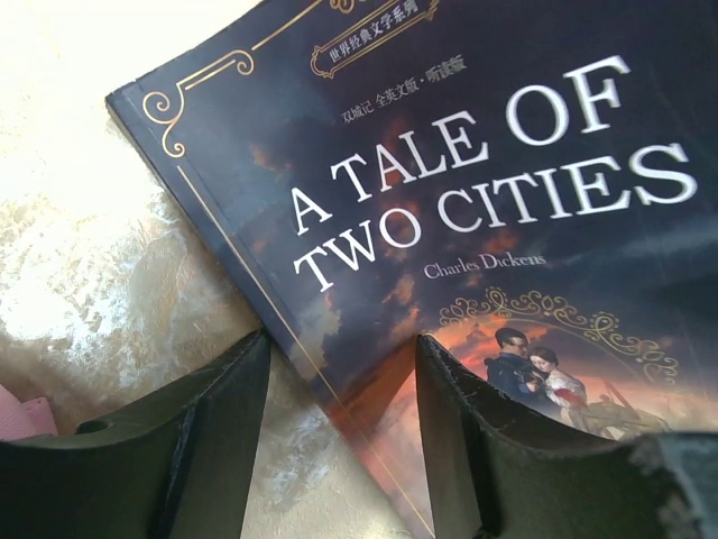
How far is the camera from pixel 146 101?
0.125 meters

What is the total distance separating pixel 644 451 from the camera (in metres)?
0.035

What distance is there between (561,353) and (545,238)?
0.037 m

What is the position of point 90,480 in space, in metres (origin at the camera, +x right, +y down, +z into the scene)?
(-0.032, 0.024, 0.049)

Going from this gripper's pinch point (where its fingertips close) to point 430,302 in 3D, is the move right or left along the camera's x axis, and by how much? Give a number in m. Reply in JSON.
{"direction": "right", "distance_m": 0.029}

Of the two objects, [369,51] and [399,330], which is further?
[399,330]

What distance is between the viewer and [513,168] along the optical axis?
11.3cm

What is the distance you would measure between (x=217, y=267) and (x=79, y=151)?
51 mm

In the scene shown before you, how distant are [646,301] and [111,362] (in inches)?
5.99

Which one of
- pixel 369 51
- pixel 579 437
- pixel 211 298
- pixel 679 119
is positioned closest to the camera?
pixel 579 437

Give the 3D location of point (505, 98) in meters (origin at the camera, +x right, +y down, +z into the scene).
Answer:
(0.034, -0.042, 0.106)

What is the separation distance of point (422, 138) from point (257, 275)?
0.213ft

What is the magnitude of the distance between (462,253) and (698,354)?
0.065 m

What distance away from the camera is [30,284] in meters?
0.121

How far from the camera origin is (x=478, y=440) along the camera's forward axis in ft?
0.229

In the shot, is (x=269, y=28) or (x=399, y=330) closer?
(x=269, y=28)

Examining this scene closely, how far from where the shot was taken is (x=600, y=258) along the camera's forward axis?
0.114 meters

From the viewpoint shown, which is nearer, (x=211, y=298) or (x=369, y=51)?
(x=369, y=51)

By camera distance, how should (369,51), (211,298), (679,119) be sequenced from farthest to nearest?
(211,298) → (369,51) → (679,119)

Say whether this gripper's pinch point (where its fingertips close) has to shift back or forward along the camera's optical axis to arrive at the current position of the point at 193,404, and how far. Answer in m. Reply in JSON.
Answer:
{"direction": "back", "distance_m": 0.064}

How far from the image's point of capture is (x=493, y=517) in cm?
6.2

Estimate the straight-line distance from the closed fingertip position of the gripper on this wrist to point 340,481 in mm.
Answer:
61

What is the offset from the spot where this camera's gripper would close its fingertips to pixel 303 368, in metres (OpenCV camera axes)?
(-0.013, 0.008, 0.001)

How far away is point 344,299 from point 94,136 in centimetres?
8.8

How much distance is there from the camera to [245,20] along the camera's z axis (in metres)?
0.122

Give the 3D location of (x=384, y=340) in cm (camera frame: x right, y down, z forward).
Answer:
(0.6, 2.3, 15.1)

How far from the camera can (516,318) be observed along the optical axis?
13.4 centimetres
